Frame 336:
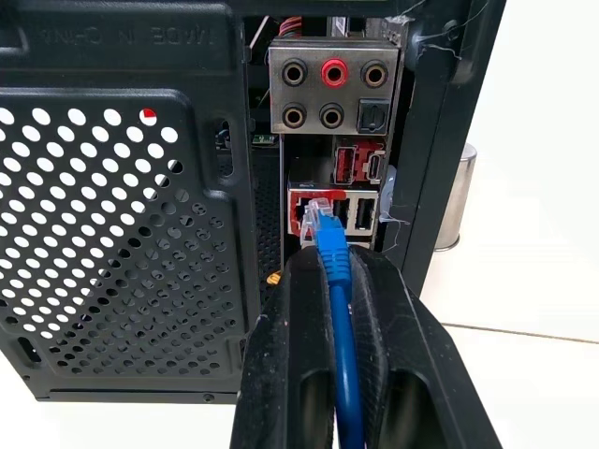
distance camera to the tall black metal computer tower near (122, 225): 13.7 cm
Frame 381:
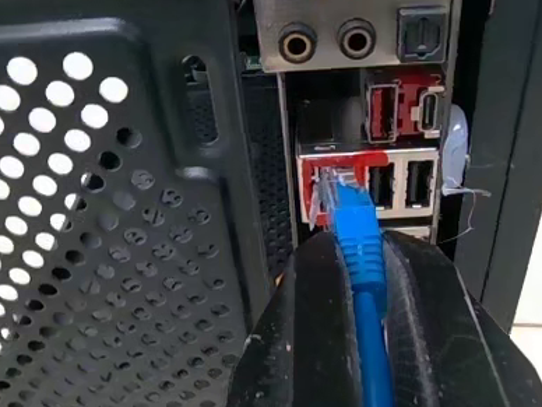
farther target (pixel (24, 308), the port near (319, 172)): pixel (24, 308)
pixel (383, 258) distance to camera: 8.7 cm
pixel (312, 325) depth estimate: 6.8 cm
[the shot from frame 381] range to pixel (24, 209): 12.7 cm
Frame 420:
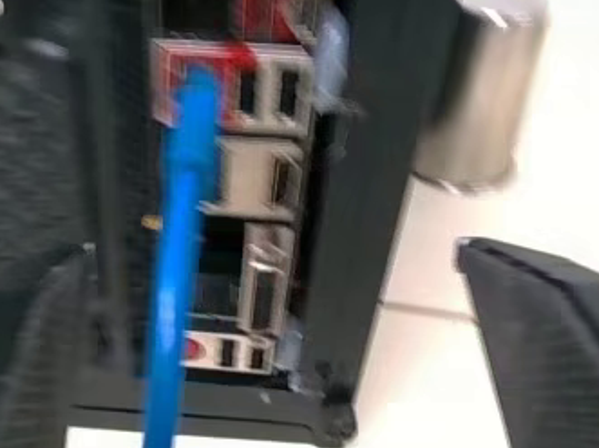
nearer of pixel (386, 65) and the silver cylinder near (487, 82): pixel (386, 65)
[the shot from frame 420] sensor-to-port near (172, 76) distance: 15.0 cm
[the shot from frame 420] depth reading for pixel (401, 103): 15.8 cm
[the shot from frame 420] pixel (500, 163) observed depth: 37.7 cm
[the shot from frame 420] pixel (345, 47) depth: 14.9 cm
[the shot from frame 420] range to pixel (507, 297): 9.6 cm
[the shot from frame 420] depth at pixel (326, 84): 15.5 cm
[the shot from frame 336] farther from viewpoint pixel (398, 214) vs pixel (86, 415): pixel (86, 415)
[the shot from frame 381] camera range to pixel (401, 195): 12.6 cm
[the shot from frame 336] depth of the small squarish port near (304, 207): 13.5 cm
